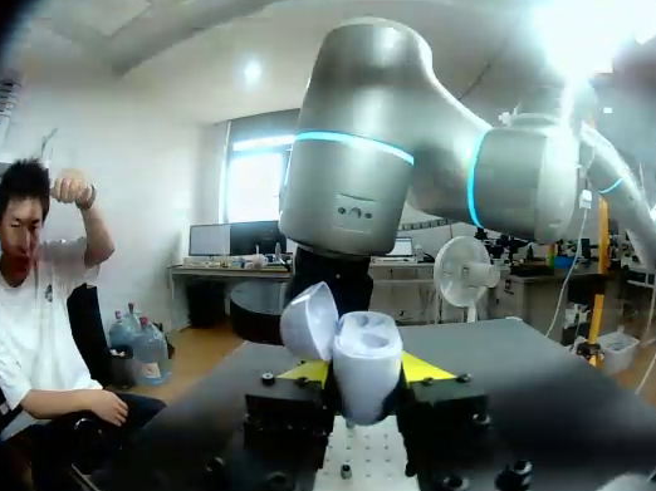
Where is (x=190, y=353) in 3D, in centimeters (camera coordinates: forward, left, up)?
(201.6, 127.5, -94.3)

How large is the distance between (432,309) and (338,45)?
251.4 cm

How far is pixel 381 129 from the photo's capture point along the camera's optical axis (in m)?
0.159

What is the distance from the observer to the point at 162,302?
2.383 metres

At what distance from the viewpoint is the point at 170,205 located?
2547mm

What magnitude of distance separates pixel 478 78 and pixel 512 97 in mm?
613

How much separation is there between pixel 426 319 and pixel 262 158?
265.6cm

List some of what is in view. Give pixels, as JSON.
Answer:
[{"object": "open case", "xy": [367, 368]}]

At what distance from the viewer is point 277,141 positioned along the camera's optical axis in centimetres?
307.8

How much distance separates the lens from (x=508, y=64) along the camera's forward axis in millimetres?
1677

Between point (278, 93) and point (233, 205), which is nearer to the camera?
point (278, 93)

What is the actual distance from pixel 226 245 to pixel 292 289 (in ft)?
8.844

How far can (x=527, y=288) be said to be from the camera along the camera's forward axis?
1.169 m

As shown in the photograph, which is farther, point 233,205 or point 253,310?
point 233,205

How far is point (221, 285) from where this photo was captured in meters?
2.995

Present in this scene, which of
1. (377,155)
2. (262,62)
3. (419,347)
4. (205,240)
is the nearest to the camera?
(377,155)

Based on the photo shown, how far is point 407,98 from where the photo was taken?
15.4 cm

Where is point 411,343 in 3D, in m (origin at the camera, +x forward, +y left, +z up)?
(0.505, -0.170, -0.205)
